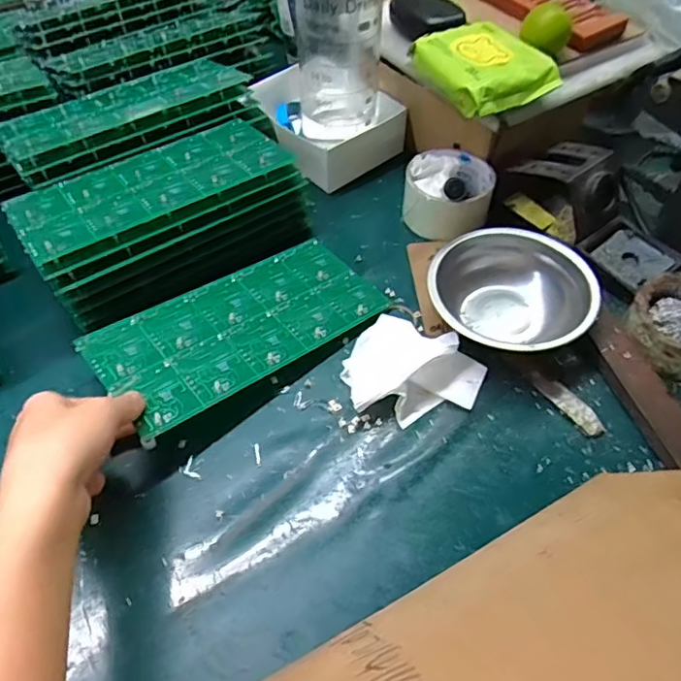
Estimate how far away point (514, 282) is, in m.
0.421
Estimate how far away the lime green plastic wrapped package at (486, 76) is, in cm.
50.1
